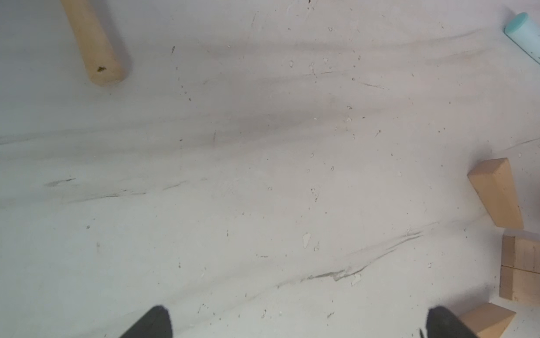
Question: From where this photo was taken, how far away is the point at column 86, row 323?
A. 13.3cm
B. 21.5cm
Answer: B.

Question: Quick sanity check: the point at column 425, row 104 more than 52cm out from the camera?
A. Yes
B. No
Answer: B.

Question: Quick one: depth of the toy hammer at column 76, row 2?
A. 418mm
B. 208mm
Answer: B.

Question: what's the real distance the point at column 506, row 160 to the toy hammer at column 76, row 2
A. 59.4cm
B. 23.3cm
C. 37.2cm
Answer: C.

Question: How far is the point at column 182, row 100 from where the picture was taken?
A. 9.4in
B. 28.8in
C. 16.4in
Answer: A.

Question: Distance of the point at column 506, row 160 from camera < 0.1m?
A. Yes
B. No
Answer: B.

